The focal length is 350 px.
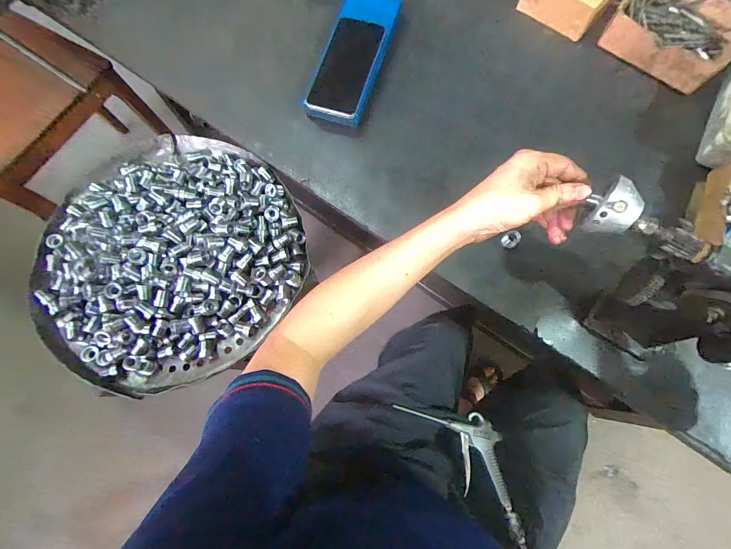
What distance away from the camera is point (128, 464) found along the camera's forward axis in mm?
881

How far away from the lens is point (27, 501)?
0.782 meters

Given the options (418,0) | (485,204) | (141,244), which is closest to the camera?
(485,204)

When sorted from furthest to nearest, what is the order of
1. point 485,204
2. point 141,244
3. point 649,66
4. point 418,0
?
1. point 418,0
2. point 649,66
3. point 141,244
4. point 485,204

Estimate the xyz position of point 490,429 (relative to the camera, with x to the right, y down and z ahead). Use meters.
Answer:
(0.192, 0.238, 0.531)

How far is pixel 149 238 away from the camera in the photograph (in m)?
0.467

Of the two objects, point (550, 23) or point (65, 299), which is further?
point (550, 23)

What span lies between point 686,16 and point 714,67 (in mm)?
103

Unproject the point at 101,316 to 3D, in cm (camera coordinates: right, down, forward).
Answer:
(-34.9, 5.6, 45.6)

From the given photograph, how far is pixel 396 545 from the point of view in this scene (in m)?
0.466

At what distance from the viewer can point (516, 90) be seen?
55.6 cm

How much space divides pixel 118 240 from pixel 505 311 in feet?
1.731

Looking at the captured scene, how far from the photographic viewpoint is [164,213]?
19.34 inches

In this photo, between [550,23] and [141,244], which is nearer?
[141,244]

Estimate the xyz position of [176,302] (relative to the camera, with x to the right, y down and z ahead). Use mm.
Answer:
(-262, 39, 480)

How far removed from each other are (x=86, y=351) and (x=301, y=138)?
0.421 m

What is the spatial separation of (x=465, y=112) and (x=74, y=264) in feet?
1.995

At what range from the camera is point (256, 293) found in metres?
0.496

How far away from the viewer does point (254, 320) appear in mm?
491

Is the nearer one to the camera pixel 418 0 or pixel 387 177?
pixel 387 177

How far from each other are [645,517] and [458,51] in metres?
1.190

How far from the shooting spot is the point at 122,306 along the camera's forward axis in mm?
459

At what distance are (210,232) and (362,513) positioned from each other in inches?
17.37
